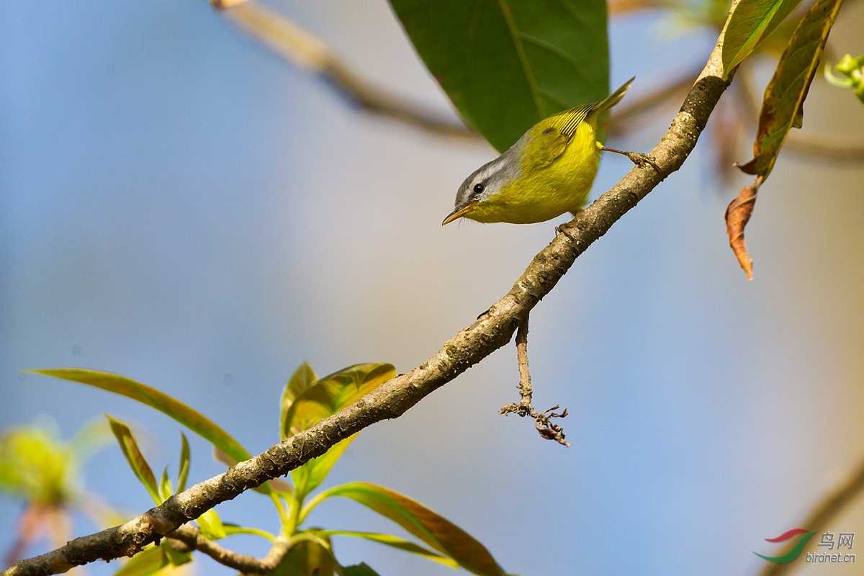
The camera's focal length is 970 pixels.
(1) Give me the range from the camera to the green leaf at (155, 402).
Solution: Roughly 14.9 in.
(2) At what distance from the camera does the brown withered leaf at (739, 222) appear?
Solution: Roughly 14.3 in.
